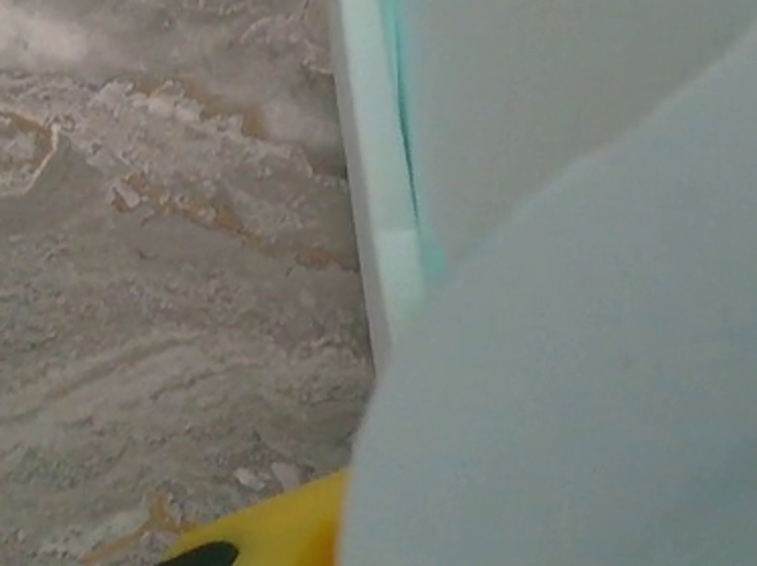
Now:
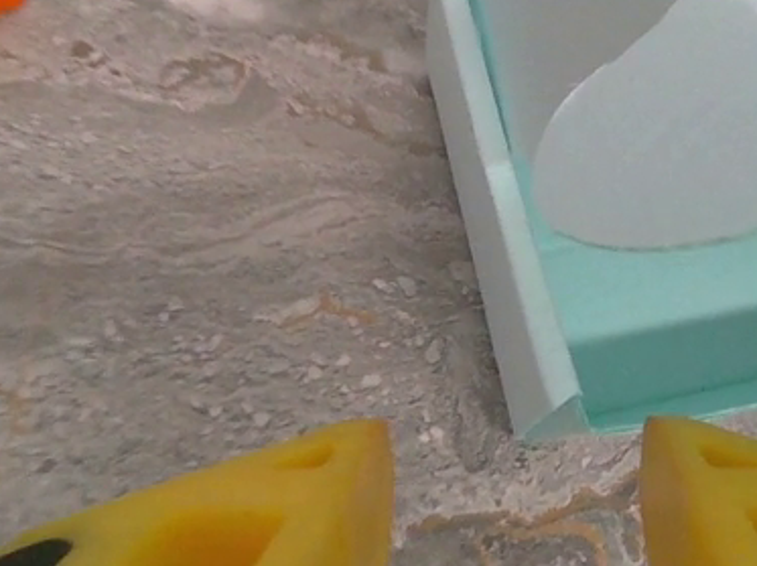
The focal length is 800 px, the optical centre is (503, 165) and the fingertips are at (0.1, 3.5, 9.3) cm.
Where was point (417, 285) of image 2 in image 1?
[301, 474]
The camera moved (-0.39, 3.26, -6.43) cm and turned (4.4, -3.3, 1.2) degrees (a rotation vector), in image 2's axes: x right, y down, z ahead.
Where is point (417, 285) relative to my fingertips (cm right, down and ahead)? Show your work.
In image 1: (301, 474)
Lens distortion: small
Corrected for the turn = (301, 474) rotated by (-4.4, 3.3, -1.2) degrees = (351, 546)
Shift in y = 546 − 285 = 261 px
Pixels from centre = 546 − 165 = 381 px
Depth = (focal length × move down − pixels from centre × move ahead) ÷ shift = (800 × 3.26 − 381 × (-6.43)) ÷ 261 = (2608 − (-2449.83)) ÷ 261 = 5057.83 ÷ 261 = 19.4 cm
Right of the camera = (x − centre x) × depth ÷ focal length = (417 − 503) × 19.4 ÷ 800 = -2.1 cm
Down from the camera = (y − centre y) × depth ÷ focal length = (285 − 165) × 19.4 ÷ 800 = 2.9 cm
Offset = (right, down, depth) − fingertips = (-2.1, 2.9, 19.4) − (0.1, 3.5, 9.3) = (-2.2, -0.6, 10.1) cm
Between the fingers? no
